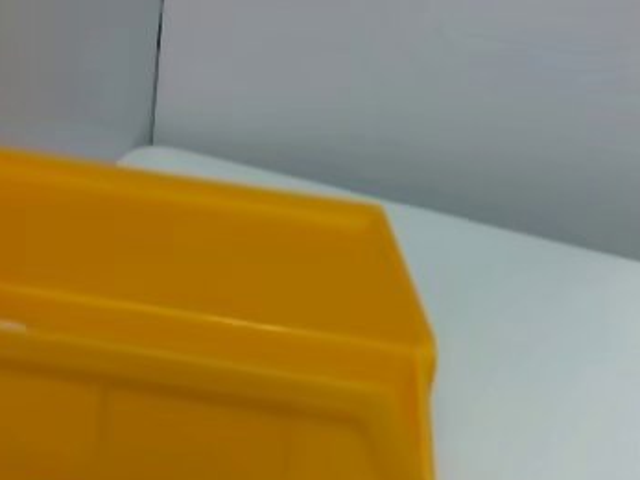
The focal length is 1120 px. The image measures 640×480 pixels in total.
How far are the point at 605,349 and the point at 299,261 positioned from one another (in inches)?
9.64

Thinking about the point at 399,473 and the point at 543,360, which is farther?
the point at 543,360

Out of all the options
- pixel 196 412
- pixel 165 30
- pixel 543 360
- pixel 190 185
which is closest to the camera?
pixel 196 412

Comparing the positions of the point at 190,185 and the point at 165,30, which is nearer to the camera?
the point at 190,185

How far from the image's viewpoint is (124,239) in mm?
474

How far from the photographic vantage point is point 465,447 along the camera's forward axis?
544mm

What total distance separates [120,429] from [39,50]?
0.334 meters

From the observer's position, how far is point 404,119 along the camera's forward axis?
0.830m

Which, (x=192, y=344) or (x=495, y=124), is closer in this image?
(x=192, y=344)

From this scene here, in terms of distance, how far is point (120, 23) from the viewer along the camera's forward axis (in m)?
0.745

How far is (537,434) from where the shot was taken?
1.846 ft

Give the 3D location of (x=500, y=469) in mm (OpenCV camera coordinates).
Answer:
(84, 108, 533)

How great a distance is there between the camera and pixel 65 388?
36.1 cm

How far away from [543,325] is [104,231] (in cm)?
29.4

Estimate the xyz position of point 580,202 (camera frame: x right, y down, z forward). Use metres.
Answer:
(0.188, -0.027, 0.845)

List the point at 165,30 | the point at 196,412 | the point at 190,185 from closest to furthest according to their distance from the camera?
1. the point at 196,412
2. the point at 190,185
3. the point at 165,30

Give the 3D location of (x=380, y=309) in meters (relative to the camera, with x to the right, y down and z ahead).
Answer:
(0.026, 0.030, 0.491)

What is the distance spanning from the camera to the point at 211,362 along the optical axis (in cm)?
35.1

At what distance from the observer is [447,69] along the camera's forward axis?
0.812 m

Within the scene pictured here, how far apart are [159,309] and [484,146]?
406 millimetres

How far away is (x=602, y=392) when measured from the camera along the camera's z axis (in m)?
0.607

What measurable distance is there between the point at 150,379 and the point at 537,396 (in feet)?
0.965

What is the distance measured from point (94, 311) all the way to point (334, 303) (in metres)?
0.105
